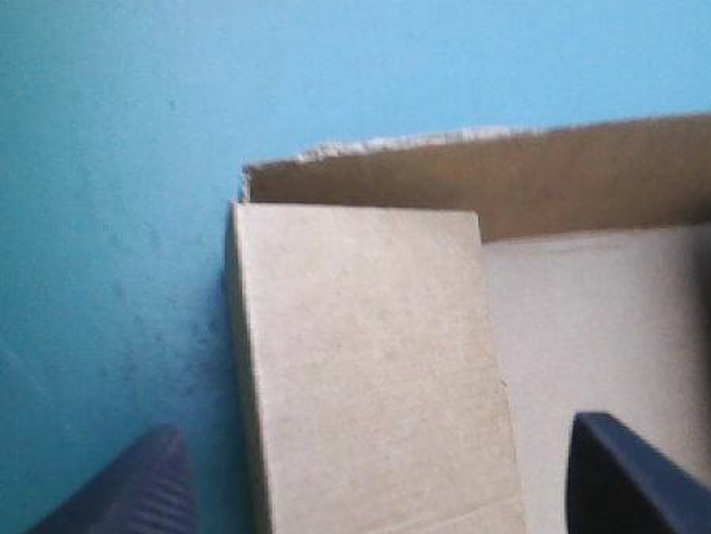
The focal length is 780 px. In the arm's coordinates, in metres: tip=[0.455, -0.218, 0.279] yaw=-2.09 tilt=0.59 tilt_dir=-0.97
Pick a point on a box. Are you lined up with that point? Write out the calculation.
Box: pixel (593, 292)
Going straight down, the gripper lands at: (283, 446)
Gap right in the picture ≈ 0.156 m
Gap up in the picture ≈ 0.057 m
Picture right, in the arm's axes = (cos(yaw), sin(yaw)) = (cos(-2.09), sin(-2.09)) = (-0.496, -0.868)
Picture up, in the arm's axes = (-sin(yaw), cos(yaw)) = (0.868, -0.496)
Move = gap right * picture right + gap up * picture up = 0.156 * (-0.496, -0.868) + 0.057 * (0.868, -0.496) = (-0.028, -0.164) m
New position = tip + move = (0.455, -0.218) + (-0.028, -0.164) = (0.427, -0.382) m
Length of the move = sqrt((-0.028)^2 + (-0.164)^2) = 0.166 m
Lined up (within 0.02 m)? 0.166 >= 0.02, so no
